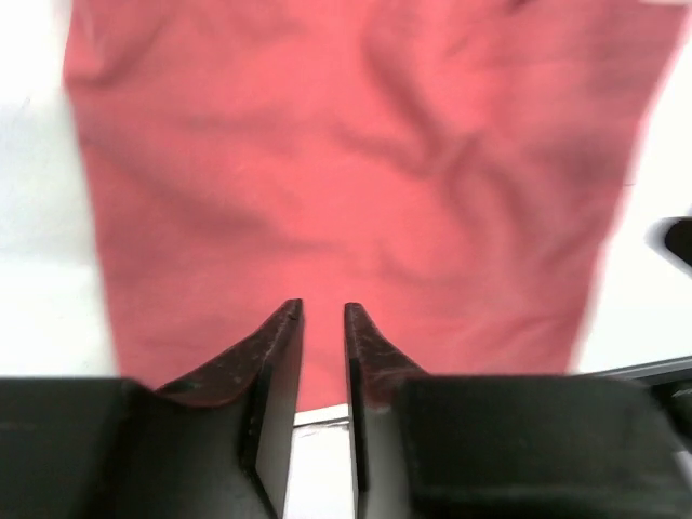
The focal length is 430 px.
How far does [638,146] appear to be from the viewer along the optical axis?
0.258 metres

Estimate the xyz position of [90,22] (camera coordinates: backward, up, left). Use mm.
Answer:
(-162, 93, 96)

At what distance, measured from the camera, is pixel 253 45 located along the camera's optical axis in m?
0.181

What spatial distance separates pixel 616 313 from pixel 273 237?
0.266 m

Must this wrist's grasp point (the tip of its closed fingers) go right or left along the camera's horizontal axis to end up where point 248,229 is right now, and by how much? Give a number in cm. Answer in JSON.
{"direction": "left", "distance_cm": 4.0}

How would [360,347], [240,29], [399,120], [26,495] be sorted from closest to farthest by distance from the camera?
1. [26,495]
2. [360,347]
3. [240,29]
4. [399,120]

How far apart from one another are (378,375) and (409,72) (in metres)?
0.168

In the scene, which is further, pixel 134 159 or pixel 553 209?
pixel 553 209

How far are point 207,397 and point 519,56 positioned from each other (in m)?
0.225

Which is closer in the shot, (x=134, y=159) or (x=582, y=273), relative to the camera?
(x=134, y=159)

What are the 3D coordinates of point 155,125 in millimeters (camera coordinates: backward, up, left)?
(-183, 60, 79)

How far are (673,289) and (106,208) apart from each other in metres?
0.387

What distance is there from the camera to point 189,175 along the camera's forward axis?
0.195 meters

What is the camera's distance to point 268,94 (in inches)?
7.49

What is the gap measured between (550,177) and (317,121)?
0.478 feet

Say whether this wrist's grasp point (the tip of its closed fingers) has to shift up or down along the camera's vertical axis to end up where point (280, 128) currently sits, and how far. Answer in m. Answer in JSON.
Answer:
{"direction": "up", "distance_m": 0.080}

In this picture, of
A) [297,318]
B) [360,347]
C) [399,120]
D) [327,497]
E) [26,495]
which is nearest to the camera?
[26,495]

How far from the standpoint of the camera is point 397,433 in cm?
3.8

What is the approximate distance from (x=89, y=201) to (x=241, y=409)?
165 mm

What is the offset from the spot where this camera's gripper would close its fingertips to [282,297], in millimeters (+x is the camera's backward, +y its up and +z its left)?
(-83, -2, 25)

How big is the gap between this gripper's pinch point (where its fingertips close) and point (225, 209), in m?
0.086

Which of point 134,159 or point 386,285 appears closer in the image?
point 134,159

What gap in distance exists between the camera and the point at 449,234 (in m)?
0.246

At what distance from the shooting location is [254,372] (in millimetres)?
84

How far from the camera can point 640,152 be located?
261 mm

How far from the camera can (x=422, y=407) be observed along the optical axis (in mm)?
34

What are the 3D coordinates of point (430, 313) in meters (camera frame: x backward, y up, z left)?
(-0.265, -0.031, -0.058)
